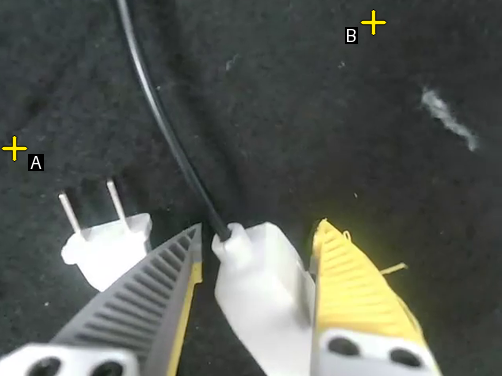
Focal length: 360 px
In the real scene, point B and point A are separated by 10.1 centimeters, point to point.
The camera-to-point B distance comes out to 9.5 centimeters.
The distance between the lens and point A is 9.6 centimeters.
